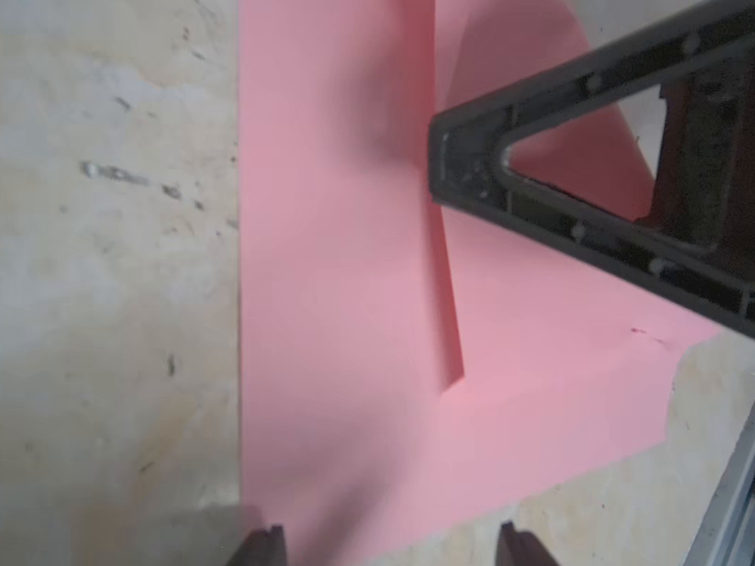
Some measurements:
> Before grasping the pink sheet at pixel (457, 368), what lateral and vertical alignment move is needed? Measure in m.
0.022 meters to the right, 0.008 meters up
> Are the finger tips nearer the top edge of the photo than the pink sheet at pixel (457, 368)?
no
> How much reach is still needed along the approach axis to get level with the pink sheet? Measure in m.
~0.043 meters
